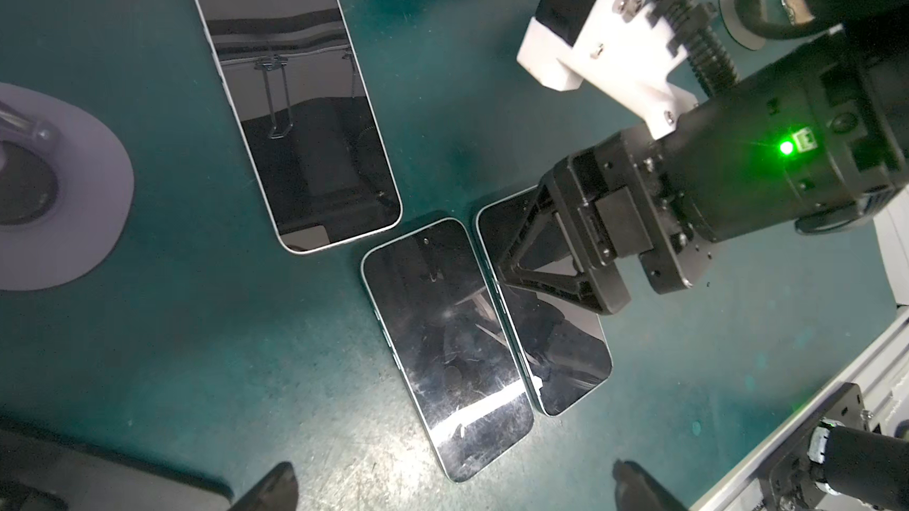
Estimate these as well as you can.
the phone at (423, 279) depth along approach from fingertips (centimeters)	13
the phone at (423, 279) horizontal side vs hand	left
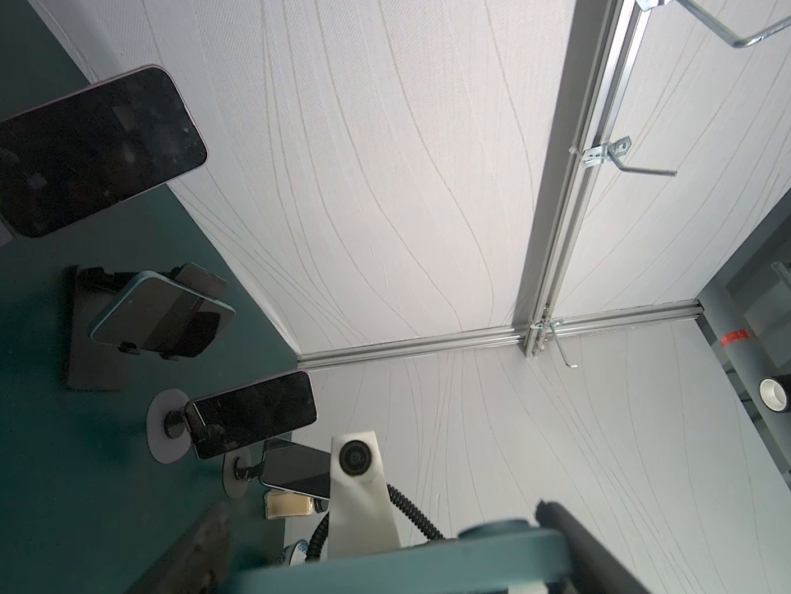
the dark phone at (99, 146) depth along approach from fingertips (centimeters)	23
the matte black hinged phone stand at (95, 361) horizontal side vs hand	left
